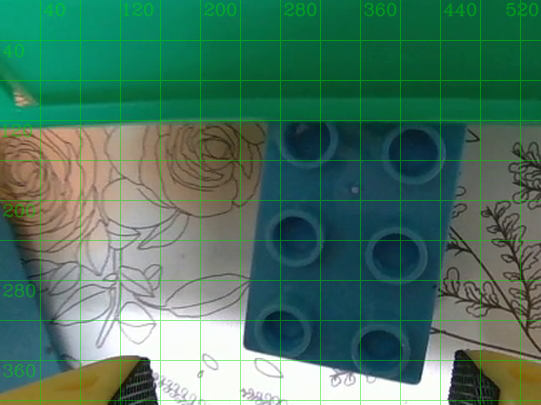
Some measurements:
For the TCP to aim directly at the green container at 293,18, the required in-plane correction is 0.1 inches left and 2.5 inches up.
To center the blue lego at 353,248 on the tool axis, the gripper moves 0.3 inches right and 1.0 inches up.
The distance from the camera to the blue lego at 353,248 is 3.4 inches.
